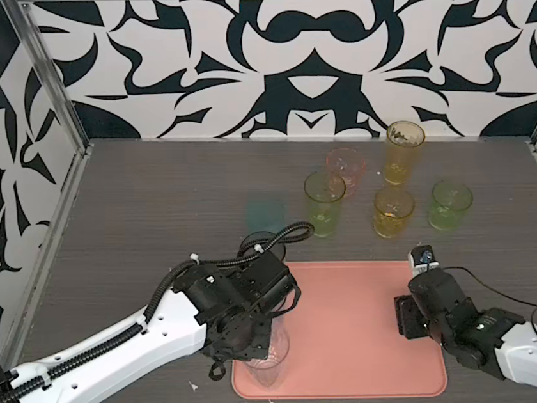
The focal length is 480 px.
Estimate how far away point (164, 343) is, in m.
0.490
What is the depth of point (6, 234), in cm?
97.0
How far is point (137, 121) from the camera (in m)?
1.237
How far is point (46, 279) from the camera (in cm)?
101.7
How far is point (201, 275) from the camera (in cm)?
55.4
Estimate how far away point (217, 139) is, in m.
1.277
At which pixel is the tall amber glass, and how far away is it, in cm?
(401, 160), 116.6 cm
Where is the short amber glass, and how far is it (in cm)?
(389, 220), 108.3 cm
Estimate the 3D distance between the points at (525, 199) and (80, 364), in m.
1.035
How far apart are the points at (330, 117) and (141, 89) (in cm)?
47.1
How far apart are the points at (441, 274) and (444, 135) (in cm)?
68.2
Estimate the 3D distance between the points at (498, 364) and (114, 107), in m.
1.015
